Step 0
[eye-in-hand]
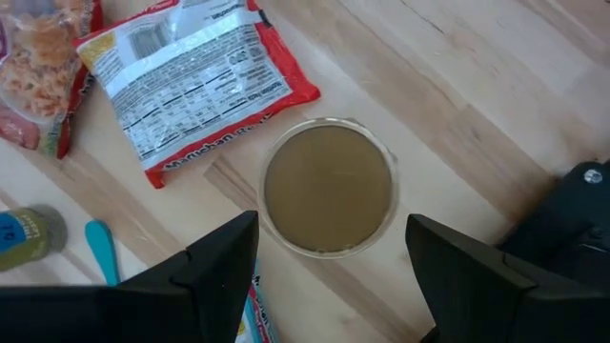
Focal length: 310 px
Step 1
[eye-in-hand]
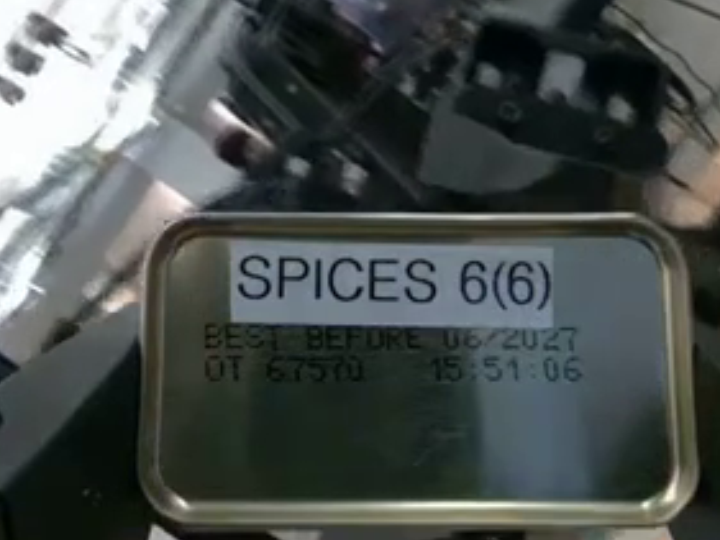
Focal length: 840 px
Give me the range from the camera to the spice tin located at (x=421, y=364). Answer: 3.4 inches or so.
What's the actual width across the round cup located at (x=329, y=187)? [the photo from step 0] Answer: About 2.2 inches.
